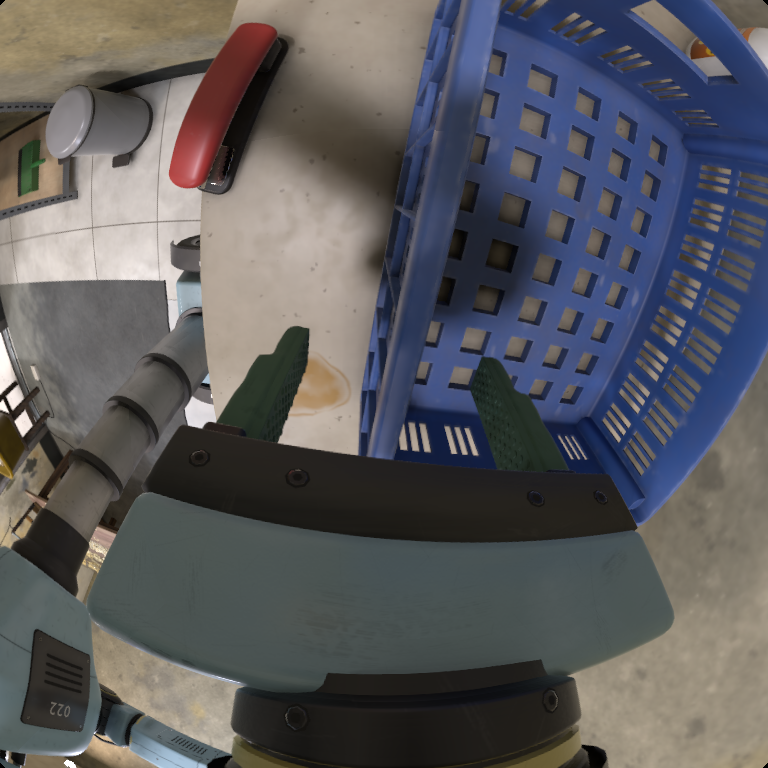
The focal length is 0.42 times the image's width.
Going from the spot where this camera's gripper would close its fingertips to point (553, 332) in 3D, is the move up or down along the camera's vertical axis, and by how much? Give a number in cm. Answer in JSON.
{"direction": "up", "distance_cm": 4.0}

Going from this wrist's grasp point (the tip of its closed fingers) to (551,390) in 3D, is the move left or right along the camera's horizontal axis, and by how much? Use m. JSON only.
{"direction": "right", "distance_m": 0.184}

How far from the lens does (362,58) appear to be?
16.4 cm

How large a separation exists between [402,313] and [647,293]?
0.326 meters

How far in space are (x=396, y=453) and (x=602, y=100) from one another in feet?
1.247

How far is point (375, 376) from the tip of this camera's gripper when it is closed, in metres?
0.080

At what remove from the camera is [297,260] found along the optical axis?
0.261 meters

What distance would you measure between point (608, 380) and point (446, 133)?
1.186 feet

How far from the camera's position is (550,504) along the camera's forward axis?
0.062 m

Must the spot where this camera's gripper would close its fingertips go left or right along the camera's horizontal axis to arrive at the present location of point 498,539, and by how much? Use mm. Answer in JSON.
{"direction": "right", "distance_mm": 16}

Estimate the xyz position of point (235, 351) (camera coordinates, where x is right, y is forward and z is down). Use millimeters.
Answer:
(-151, 307, -33)

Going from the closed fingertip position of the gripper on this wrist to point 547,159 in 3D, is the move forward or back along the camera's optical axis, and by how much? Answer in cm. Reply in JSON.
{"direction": "forward", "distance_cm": 5.0}

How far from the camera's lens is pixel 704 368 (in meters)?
0.287

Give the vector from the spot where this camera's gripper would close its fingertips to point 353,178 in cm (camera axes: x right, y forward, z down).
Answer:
(-2.9, 7.2, -15.4)

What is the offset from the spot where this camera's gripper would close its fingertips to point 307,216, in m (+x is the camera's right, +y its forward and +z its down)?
(-0.068, 0.088, -0.127)

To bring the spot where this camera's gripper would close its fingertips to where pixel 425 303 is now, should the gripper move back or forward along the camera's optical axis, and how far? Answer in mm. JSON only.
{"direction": "back", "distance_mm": 39}

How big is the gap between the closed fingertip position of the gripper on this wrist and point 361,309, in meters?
0.151

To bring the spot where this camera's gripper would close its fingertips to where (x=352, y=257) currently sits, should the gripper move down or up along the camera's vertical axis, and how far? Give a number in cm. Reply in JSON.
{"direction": "up", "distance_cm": 9.6}

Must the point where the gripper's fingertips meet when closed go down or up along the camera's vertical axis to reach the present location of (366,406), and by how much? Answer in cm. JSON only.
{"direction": "down", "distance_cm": 2.9}

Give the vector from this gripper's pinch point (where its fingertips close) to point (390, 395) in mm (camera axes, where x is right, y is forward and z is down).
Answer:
(-2, -18, 16)
